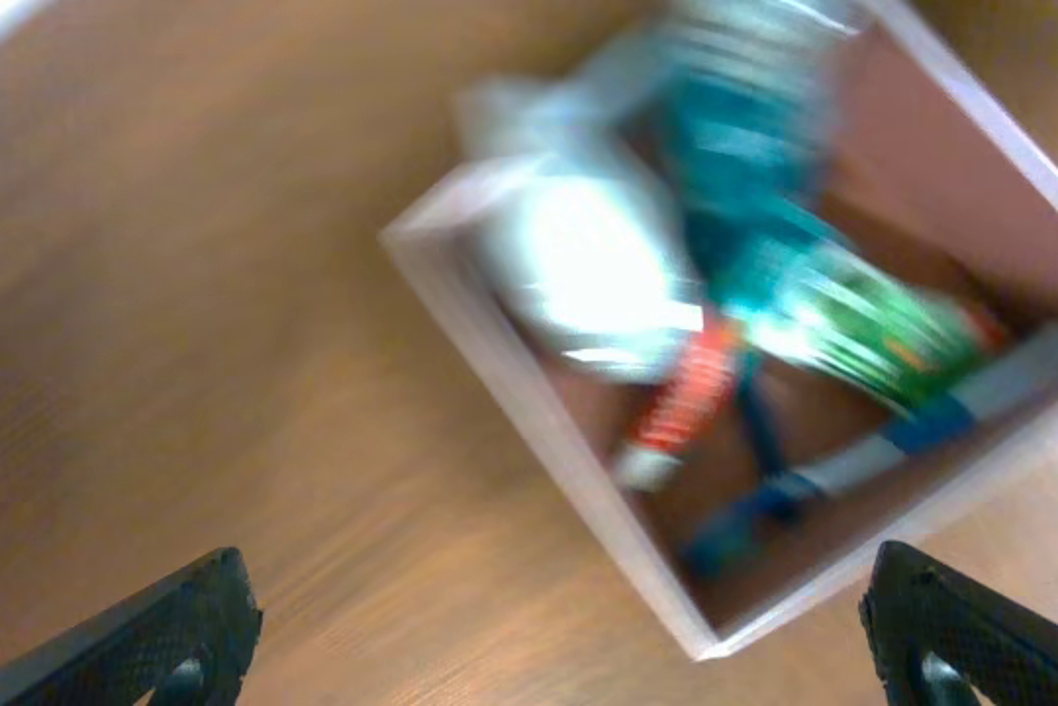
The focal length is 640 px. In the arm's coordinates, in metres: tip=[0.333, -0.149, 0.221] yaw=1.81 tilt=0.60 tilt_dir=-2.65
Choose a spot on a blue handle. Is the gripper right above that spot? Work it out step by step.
Blue handle: at (770, 499)
Spot straight below the gripper: (639, 478)
Offset right in the picture ~ 0.063 m
Offset up in the picture ~ -0.009 m
Picture right, in the arm's axes = (cos(yaw), sin(yaw)) = (cos(1.81), sin(1.81)) = (-0.237, 0.972)
Picture up, in the arm's axes = (-sin(yaw), cos(yaw)) = (-0.972, -0.237)
Move = offset right * picture right + offset up * picture up = 0.063 * (-0.237, 0.972) + (-0.009) * (-0.972, -0.237) = (-0.006, 0.063) m
Goal = tip + move = (0.333, -0.149) + (-0.006, 0.063) = (0.327, -0.086) m
Distance to move = sqrt((-0.006)**2 + 0.063**2) = 0.063 m
Lined up (within 0.02 m)? 0.063 >= 0.02, so no
